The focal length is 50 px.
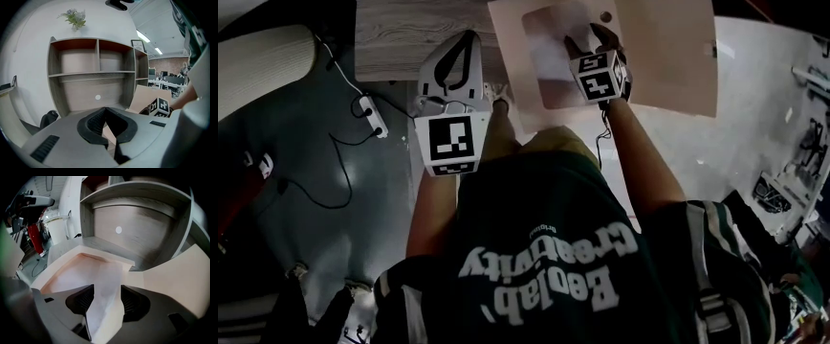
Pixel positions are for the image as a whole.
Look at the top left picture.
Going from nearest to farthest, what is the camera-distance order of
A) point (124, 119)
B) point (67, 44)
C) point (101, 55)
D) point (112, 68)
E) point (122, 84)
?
point (124, 119) → point (67, 44) → point (101, 55) → point (112, 68) → point (122, 84)

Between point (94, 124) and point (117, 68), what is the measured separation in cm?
48.5

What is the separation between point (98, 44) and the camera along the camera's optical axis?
260 millimetres

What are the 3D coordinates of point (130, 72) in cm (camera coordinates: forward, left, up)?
(37.1, -20.4, 9.0)

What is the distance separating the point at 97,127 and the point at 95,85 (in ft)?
1.204

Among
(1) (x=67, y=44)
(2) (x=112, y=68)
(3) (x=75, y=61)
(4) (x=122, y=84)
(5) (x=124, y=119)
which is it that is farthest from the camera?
(4) (x=122, y=84)

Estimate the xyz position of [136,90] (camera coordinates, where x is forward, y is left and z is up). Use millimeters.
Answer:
(436, -296, -64)

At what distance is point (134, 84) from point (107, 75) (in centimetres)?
26.2

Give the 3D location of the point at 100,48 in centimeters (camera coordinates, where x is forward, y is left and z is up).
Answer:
(37.5, 3.9, 30.3)

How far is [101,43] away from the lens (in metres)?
0.302

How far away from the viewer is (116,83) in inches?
19.36

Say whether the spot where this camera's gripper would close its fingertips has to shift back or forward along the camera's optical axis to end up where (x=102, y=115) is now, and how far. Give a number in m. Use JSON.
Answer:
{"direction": "back", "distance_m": 0.020}

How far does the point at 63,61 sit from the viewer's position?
30.7 cm

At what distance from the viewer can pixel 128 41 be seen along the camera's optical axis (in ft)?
1.563

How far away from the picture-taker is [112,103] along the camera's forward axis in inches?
20.39

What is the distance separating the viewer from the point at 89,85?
0.409 metres

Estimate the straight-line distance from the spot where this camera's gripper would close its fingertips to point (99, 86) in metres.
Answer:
0.336

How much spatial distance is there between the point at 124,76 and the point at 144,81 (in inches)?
12.06

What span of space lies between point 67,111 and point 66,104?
0.064 m

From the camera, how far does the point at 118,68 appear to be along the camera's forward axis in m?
0.480

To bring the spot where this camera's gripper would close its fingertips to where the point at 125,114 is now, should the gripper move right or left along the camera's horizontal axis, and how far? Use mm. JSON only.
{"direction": "right", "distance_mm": 26}

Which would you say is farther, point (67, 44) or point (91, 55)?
point (91, 55)

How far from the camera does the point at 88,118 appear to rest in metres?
0.062

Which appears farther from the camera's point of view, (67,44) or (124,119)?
(67,44)

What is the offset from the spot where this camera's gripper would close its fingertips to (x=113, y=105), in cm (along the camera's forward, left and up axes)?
(38.6, -7.9, -18.0)

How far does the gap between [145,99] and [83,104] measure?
0.552 meters

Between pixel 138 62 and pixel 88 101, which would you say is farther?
pixel 138 62
